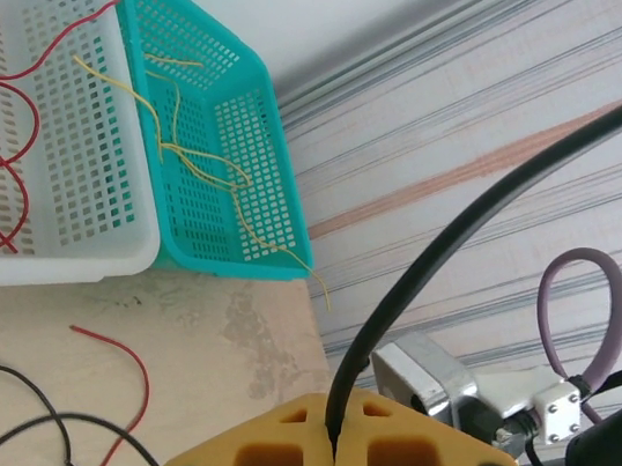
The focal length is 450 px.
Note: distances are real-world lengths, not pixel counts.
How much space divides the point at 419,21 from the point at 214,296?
589mm

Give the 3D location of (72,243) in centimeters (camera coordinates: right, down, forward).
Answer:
(-21.1, 0.9, 40.3)

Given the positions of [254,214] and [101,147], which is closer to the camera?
[101,147]

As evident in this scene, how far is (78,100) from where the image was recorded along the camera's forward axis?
16.74 inches

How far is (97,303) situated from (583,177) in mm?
678

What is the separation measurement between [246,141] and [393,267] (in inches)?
13.19

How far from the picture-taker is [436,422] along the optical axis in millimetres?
74

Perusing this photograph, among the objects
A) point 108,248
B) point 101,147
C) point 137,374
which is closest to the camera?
point 108,248

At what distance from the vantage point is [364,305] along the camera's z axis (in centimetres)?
82.0

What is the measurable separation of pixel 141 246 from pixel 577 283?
618 mm

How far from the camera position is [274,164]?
2.150ft

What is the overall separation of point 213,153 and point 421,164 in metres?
0.355

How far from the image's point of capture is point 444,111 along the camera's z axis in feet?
2.535

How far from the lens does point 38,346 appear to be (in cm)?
37.9

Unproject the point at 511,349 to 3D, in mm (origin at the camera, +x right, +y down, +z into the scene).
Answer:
(320, 186, 699)

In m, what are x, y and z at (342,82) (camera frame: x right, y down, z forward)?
(0.060, -0.281, 0.850)

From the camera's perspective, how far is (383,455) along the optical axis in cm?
7.0

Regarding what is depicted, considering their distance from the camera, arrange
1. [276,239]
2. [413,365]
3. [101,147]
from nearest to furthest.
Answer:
[413,365] < [101,147] < [276,239]

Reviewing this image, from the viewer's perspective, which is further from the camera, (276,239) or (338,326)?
(338,326)

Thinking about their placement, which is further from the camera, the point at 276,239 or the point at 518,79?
the point at 518,79

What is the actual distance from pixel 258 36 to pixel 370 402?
0.796 metres

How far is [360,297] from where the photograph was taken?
32.46 inches

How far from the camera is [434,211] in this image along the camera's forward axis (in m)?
0.772
